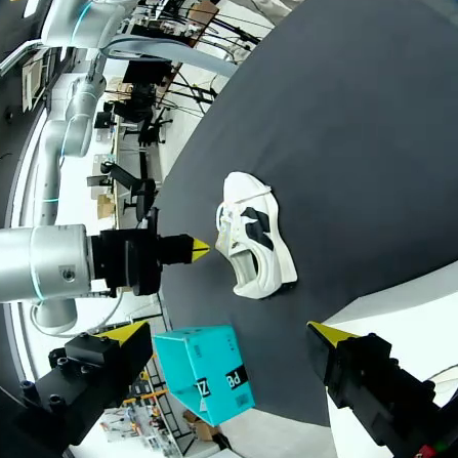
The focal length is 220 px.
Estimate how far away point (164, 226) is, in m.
1.011
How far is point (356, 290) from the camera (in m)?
0.311
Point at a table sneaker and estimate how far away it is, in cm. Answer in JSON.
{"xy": [256, 250], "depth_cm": 39.4}
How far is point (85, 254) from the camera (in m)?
0.217
